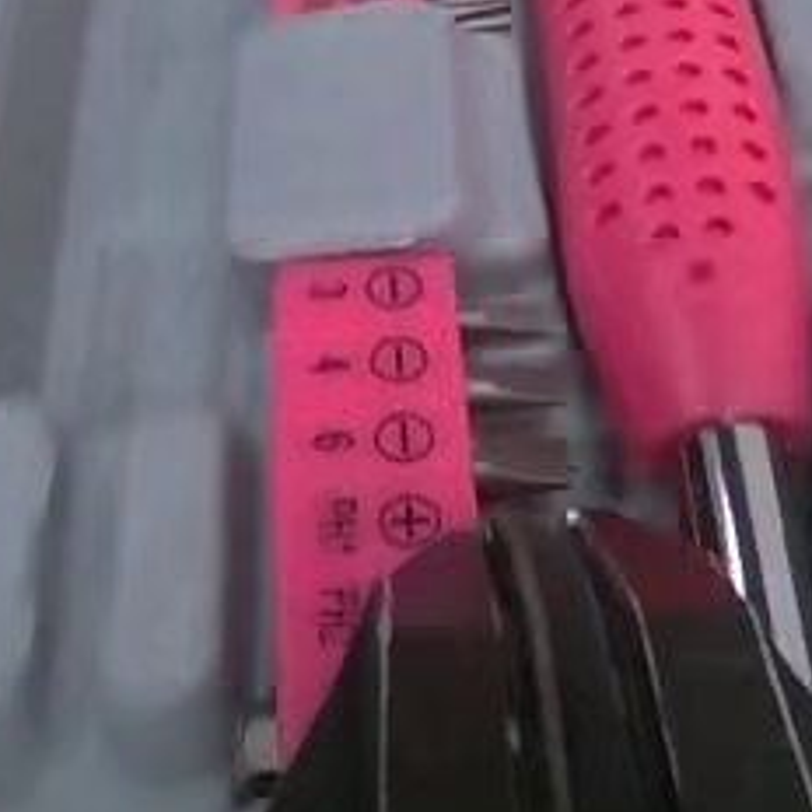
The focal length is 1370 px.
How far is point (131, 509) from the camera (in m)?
0.111
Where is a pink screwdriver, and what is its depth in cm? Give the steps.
Pixel: (677, 187)
Endpoints: (560, 213), (796, 182)
Size in pixels = sqrt((796 - 560)^2 + (213 - 182)^2) = 238 px
Physical size: about 2.1 cm
Distance = focal length * physical size / size in pixels = 1370 * 2.1 / 238 = 12.1 cm
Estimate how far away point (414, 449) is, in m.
0.109
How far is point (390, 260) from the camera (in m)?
0.119
